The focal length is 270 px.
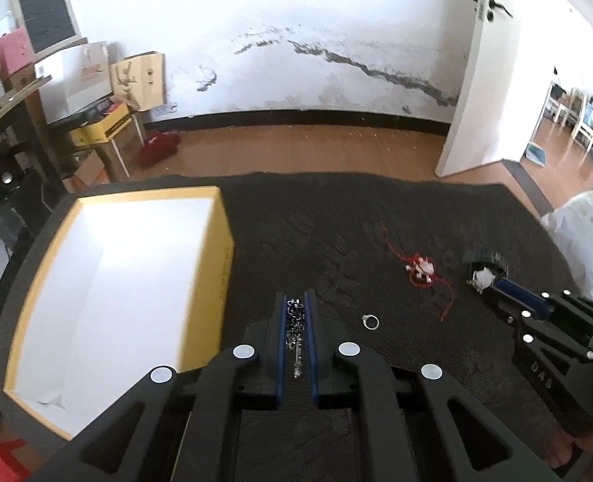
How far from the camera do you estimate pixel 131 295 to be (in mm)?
320

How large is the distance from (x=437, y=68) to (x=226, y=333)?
1.738m

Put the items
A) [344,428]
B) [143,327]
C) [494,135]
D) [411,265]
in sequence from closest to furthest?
[344,428]
[143,327]
[411,265]
[494,135]

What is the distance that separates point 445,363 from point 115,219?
0.502 m

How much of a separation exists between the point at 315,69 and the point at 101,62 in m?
1.210

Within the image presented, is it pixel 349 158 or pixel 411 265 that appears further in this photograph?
pixel 349 158

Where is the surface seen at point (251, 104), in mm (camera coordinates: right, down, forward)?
(-268, -818, 1425)

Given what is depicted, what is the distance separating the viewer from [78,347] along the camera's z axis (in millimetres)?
257

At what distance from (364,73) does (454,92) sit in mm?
638

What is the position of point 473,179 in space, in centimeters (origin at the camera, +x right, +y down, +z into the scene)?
(101.9, -34.4, 123.6)

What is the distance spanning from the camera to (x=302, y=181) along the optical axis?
18.82 inches

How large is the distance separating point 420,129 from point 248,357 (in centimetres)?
183.5

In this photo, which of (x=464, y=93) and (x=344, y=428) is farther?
(x=464, y=93)

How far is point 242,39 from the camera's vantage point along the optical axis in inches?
43.44

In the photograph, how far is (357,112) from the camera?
145.5 cm

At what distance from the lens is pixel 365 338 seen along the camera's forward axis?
296 millimetres

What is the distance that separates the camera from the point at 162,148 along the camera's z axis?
4.236 ft

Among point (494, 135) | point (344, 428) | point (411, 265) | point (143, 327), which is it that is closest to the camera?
point (344, 428)

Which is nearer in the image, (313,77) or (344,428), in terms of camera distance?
(344,428)

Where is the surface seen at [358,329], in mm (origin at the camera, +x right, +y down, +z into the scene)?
(76, 108, 303)

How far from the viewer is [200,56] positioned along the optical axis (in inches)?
45.46

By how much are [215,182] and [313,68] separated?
1183mm

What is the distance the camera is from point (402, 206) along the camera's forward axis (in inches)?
17.24
